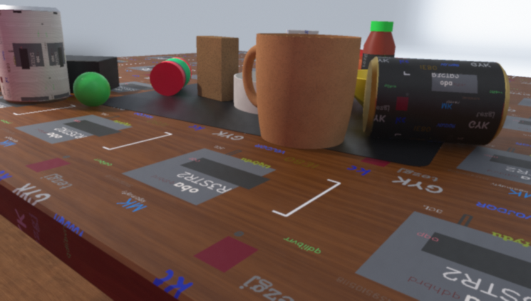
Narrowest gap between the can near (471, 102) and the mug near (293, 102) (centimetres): 1.2
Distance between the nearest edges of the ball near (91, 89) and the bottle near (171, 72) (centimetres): 7.3
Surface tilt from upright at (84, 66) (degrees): 0
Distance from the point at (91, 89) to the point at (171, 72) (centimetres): 12.1
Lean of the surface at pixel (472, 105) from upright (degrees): 7
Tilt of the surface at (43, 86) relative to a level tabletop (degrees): 90
